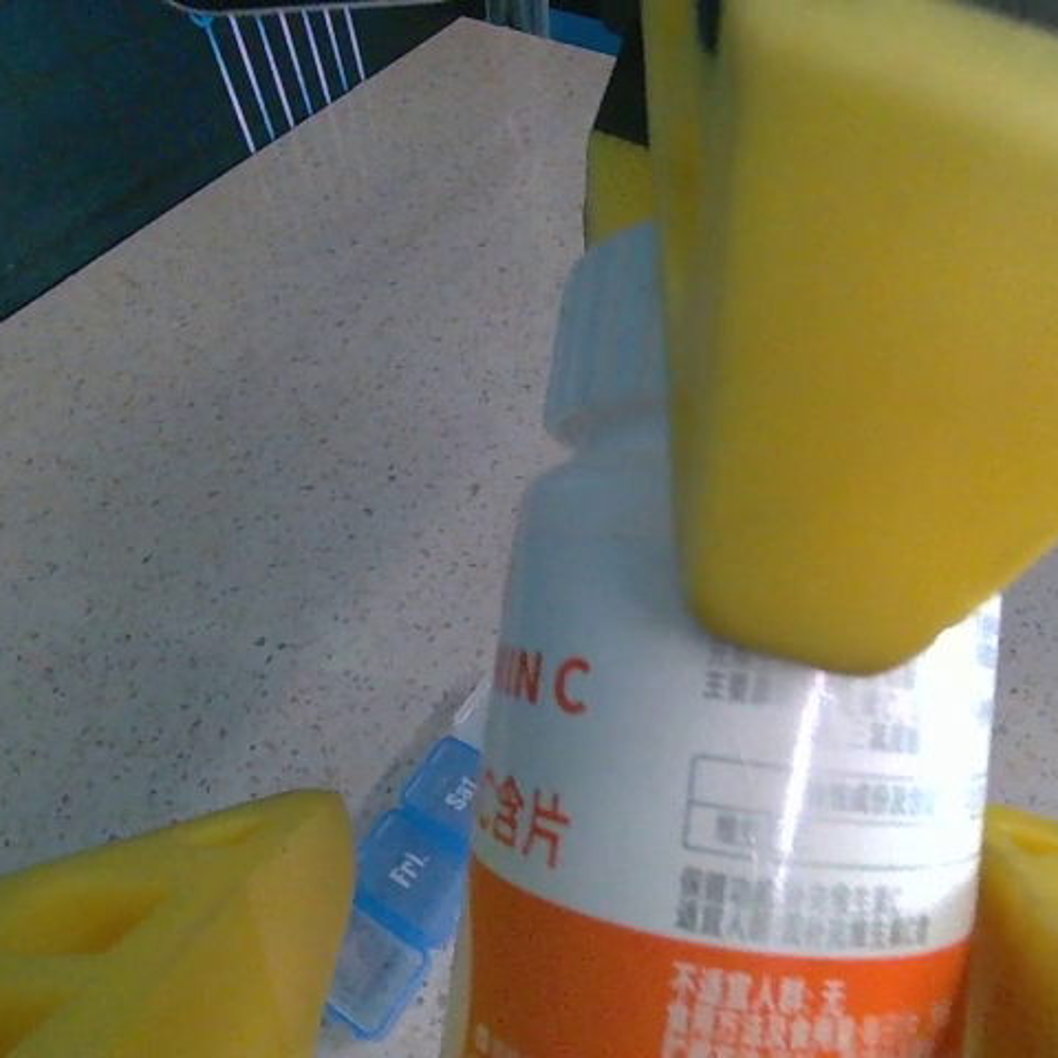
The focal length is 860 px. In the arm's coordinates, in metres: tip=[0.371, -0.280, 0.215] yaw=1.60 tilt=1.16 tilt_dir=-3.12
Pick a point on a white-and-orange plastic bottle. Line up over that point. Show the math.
White-and-orange plastic bottle: at (750, 772)
Spot straight below the gripper: (628, 842)
Error right in the picture ≈ 0.008 m
Error up in the picture ≈ -0.009 m, ignoring height (the point only appears above the landing spot because of the viewpoint)
Picture right, in the arm's axes = (cos(yaw), sin(yaw)) = (cos(1.60), sin(1.60)) = (-0.029, 1.000)
Picture up, in the arm's axes = (-sin(yaw), cos(yaw)) = (-1.000, -0.029)
Move = error right × picture right + error up × picture up = 0.008 × (-0.029, 1.000) + (-0.009) × (-1.000, -0.029) = (0.009, 0.008) m
Target = tip + move = (0.371, -0.280) + (0.009, 0.008) = (0.380, -0.272) m
Length of the move = √(0.009² + 0.008²) = 0.012 m
Lined up before the move (within 0.02 m)? 0.012 < 0.02, so yes
